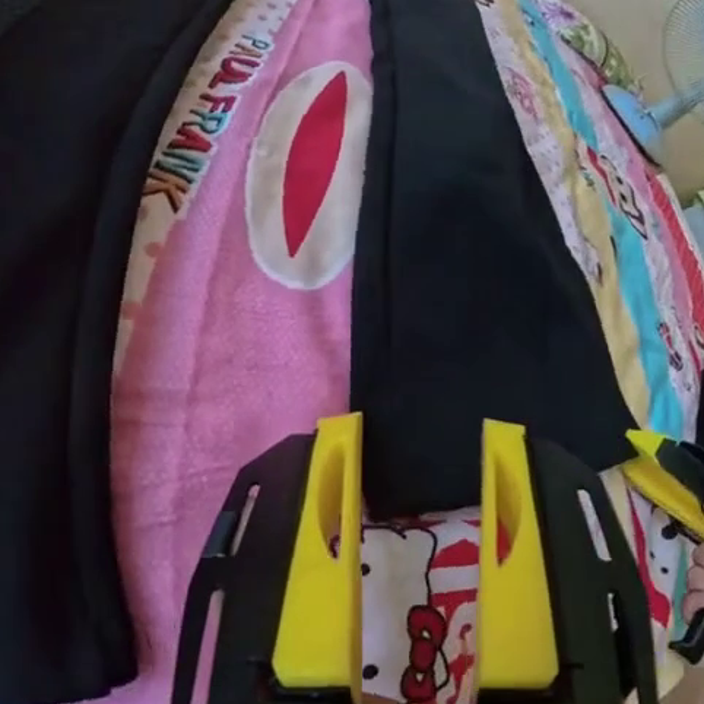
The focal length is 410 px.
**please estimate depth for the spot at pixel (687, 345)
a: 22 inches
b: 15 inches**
a

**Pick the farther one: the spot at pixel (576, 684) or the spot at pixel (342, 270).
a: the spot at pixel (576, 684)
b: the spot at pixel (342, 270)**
b

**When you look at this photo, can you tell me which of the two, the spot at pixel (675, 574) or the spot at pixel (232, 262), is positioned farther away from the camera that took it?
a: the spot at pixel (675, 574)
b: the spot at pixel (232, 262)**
a

